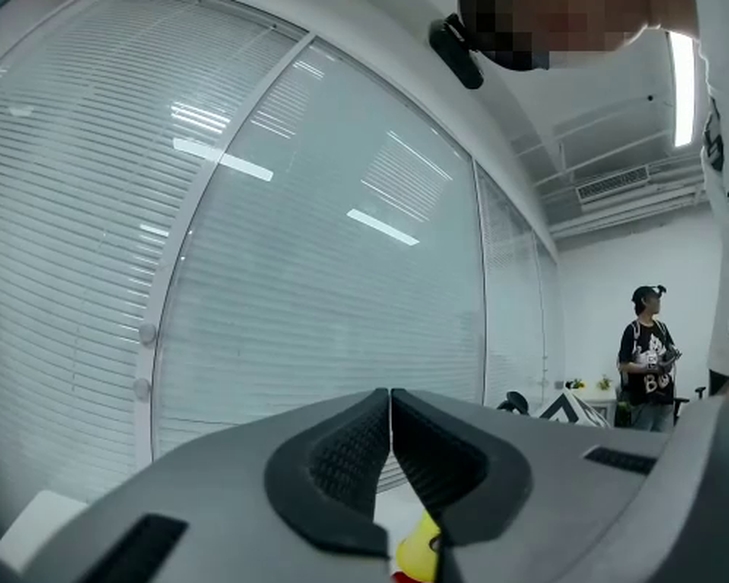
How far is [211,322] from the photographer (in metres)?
0.381

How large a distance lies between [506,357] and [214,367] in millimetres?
1181

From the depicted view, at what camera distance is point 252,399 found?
39.8 centimetres

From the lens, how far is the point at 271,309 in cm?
44.9

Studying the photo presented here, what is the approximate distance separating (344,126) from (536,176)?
251.8 cm

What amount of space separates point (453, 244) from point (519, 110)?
179.0 cm

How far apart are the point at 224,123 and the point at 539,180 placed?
2.953m

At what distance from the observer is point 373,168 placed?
658mm

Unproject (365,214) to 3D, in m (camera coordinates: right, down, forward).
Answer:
(0.002, -0.226, 0.620)

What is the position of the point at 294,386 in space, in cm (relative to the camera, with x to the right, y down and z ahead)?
(-15.2, 20.4, 45.0)

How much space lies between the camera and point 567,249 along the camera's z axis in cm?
200.0

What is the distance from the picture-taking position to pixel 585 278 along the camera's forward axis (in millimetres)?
1794

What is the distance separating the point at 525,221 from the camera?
1480 mm

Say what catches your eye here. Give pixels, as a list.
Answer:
- person (647,358)
- window blinds (284,279)

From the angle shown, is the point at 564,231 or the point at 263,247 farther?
the point at 564,231

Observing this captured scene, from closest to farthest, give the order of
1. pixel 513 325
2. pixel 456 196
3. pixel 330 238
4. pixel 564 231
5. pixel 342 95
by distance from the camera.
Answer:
1. pixel 330 238
2. pixel 342 95
3. pixel 456 196
4. pixel 513 325
5. pixel 564 231

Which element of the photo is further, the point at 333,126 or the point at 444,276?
the point at 444,276

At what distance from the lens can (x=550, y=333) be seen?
1508 millimetres
